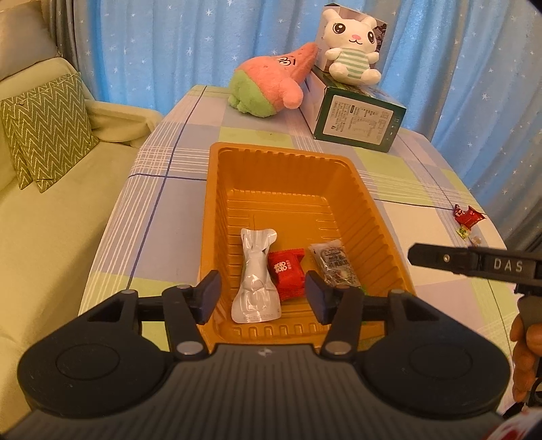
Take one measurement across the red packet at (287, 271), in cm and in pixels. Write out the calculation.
True size ≈ 5.4 cm
Opposite edges: (285, 250), (291, 298)
Apparent size = √((291 − 285)² + (298 − 250)²) = 48 px
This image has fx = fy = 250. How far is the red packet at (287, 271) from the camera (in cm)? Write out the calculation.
Distance from the camera = focal length × true size / apparent size = 250 × 5.4 / 48 = 28.1 cm
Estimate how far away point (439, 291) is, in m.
0.307
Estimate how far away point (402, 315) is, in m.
0.073
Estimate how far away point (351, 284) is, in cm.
27.0
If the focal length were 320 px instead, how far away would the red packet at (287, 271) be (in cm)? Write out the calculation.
Distance from the camera = focal length × true size / apparent size = 320 × 5.4 / 48 = 36.0 cm
